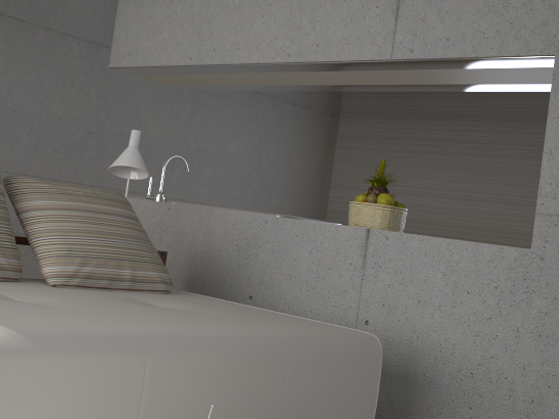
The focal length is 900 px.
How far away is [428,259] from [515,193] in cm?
444

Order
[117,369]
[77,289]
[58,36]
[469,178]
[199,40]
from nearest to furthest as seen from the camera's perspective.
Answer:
[117,369] → [77,289] → [199,40] → [58,36] → [469,178]

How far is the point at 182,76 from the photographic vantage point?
6.61 meters

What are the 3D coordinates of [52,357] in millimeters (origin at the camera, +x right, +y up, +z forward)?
(-702, -457, 2771)

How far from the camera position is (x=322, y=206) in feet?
33.8

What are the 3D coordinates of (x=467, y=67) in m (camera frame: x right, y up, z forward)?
(1.03, 0.78, 5.02)

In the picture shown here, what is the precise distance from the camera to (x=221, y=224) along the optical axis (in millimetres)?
5772

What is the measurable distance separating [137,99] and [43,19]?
120cm

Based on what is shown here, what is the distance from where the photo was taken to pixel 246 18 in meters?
5.82

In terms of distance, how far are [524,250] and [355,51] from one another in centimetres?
155

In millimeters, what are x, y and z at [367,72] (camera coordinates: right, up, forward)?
(532, 837, 5514)

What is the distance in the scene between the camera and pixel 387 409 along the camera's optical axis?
15.9ft

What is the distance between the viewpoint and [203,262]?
5.83 m

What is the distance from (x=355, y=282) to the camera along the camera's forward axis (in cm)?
507

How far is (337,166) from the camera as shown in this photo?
10.4 m

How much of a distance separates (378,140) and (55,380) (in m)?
7.57

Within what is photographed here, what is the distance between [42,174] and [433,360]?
3974mm

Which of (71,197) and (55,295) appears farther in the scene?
(71,197)

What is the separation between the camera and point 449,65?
502 centimetres

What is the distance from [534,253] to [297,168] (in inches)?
221

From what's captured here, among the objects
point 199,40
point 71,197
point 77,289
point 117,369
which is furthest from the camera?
point 199,40

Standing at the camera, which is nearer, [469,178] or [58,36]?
[58,36]
